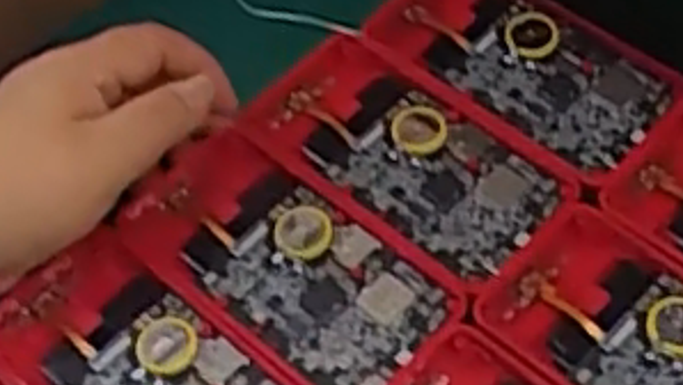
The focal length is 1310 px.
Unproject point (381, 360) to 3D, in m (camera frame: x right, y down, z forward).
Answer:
(0.013, 0.056, 0.440)

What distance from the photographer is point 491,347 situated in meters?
0.434

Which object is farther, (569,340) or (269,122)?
(269,122)

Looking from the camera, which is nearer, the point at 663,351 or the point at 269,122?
the point at 663,351

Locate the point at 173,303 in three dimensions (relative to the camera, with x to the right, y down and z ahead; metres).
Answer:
(-0.058, 0.038, 0.459)

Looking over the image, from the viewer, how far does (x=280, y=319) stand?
0.454 m

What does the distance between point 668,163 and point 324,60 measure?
5.52 inches

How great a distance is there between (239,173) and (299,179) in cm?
2.3

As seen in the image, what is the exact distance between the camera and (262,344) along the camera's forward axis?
0.447 m

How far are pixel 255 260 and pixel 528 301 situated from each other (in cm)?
9.7

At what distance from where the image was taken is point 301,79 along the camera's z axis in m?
0.513

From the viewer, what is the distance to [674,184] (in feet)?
1.513

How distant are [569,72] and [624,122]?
3.0 cm

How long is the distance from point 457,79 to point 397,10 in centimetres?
4.8

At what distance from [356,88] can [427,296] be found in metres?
0.097

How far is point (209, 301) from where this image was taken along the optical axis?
45.9cm

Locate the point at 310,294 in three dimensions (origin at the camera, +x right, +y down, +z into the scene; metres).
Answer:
(-0.011, 0.035, 0.458)

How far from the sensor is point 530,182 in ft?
1.549

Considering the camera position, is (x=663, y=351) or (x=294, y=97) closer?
(x=663, y=351)

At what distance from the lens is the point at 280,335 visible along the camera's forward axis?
0.450 metres

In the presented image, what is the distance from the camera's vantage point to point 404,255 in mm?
459
